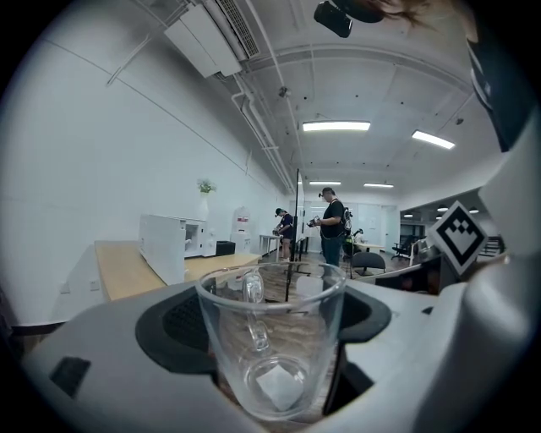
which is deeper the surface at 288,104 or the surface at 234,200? surface at 234,200
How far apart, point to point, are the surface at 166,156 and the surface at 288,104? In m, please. 1.96
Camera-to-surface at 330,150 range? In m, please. 3.91
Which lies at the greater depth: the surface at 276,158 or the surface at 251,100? surface at 276,158
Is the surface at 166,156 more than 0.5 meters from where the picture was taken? yes
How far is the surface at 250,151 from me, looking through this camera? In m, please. 2.91
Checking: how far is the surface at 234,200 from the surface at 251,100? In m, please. 1.80
